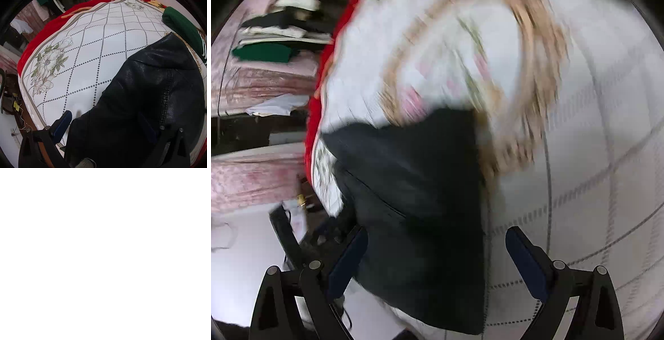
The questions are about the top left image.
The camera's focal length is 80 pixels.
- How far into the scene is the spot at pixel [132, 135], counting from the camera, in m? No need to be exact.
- approx. 0.09 metres
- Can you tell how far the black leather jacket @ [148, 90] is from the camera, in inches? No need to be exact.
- approx. 4 inches
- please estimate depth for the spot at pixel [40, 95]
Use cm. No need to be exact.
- approx. 14 centimetres
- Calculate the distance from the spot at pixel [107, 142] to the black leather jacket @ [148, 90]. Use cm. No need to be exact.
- approx. 10 centimetres
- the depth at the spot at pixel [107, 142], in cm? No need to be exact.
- approx. 9 centimetres
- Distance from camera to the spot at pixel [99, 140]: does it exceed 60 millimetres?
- yes
